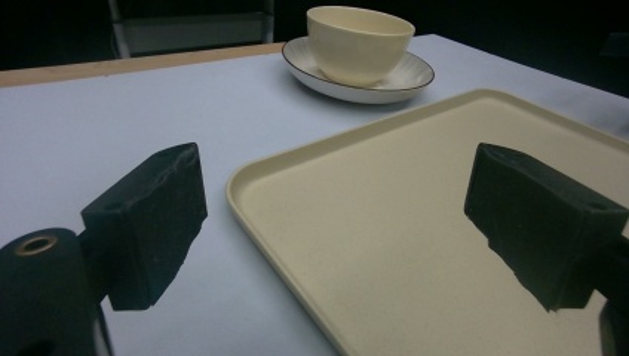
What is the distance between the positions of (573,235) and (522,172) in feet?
0.060

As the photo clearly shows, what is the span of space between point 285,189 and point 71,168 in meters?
0.147

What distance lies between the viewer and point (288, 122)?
0.309 meters

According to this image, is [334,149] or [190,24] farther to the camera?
[190,24]

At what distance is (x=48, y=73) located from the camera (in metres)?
0.375

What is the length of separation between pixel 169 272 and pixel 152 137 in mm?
216

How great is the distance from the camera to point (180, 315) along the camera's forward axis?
151 mm

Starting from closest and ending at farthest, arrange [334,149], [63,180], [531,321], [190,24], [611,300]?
[611,300] → [531,321] → [63,180] → [334,149] → [190,24]

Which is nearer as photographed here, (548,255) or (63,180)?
(548,255)

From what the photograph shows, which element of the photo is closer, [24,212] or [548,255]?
[548,255]

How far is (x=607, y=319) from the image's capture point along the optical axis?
60 millimetres

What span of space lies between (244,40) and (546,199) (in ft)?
6.299

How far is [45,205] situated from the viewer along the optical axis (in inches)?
7.54

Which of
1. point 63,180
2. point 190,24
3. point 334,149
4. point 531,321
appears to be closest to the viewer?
point 531,321

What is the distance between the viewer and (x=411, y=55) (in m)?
0.419

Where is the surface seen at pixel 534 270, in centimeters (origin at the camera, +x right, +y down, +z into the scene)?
(5.2, 2.2, 7.6)

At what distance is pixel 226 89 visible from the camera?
0.349 metres

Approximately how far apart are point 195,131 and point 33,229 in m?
0.132

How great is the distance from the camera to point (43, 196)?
19.7 centimetres

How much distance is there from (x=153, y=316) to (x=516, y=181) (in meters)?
0.157

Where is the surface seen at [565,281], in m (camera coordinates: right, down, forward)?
(0.054, 0.022, 0.069)

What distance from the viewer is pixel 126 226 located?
0.063m

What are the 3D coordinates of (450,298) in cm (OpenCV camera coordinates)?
(7.3, 6.5, 17.3)
